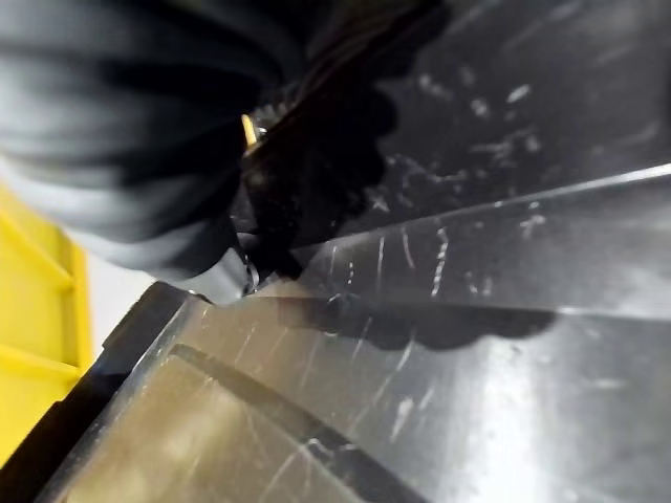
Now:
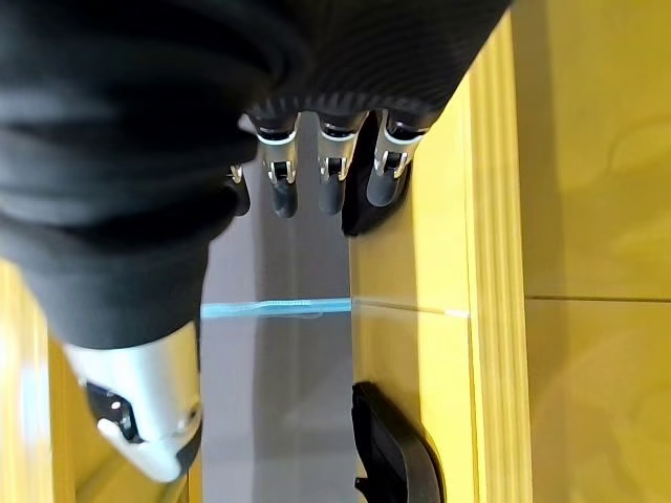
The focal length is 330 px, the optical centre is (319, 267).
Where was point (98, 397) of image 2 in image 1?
on the gripper
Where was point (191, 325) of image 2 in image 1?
on the gripper
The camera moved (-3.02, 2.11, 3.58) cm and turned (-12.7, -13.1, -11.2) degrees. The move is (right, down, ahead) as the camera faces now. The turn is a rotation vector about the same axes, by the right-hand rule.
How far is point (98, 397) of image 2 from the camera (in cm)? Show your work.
In image 1: it moves with the camera, so can't triangulate
Estimated depth ≈ 7.4 cm
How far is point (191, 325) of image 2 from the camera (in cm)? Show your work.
In image 1: it moves with the camera, so can't triangulate
Estimated depth ≈ 7.5 cm
